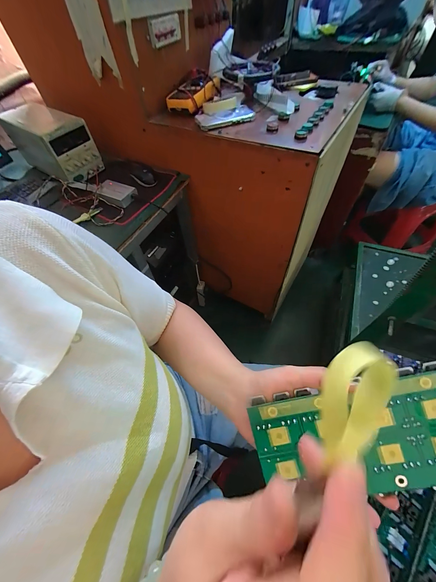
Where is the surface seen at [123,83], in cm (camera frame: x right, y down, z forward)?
(-25.0, -54.6, 60.1)

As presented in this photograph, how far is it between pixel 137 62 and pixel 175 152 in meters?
0.207

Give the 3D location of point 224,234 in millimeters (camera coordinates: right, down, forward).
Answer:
(23, -209, 839)

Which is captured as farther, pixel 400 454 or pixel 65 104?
pixel 65 104

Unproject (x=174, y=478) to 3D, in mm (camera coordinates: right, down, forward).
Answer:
(-44, 189, 227)

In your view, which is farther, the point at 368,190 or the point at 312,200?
the point at 368,190

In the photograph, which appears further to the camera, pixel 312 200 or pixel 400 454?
pixel 312 200

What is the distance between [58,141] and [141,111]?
0.840ft

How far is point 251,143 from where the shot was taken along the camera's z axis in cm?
54.6

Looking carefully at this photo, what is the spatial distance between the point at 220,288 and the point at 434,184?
3.315 ft

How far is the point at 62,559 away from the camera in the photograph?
14.7 centimetres

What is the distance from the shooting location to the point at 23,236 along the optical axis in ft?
0.551

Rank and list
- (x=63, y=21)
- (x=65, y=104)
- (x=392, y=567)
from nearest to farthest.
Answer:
(x=392, y=567), (x=63, y=21), (x=65, y=104)

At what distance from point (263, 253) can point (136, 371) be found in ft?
2.267

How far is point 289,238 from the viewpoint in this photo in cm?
72.8

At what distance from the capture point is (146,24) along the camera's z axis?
22.23 inches

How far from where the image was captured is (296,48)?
4.152 ft

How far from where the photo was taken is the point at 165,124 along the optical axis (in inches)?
25.51

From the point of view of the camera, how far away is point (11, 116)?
0.662 metres

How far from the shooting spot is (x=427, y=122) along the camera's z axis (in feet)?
3.079

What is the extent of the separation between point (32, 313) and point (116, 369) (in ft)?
0.266

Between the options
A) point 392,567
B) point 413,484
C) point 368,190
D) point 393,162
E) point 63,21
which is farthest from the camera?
point 368,190

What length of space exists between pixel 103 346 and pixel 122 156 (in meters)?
0.816
